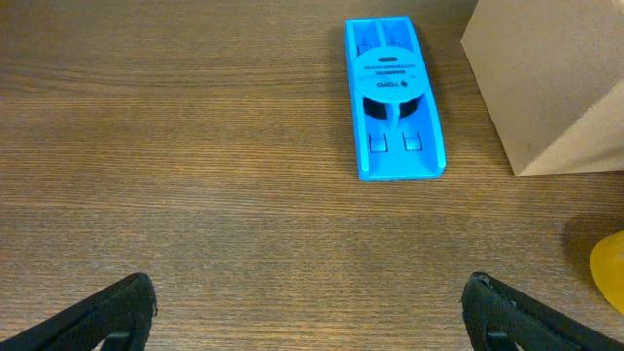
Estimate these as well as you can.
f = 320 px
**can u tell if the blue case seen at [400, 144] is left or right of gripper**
Right.

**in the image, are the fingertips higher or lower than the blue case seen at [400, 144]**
Lower.

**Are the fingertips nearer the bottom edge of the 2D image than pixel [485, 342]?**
No.

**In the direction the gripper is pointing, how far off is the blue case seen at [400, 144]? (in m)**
0.124 m.

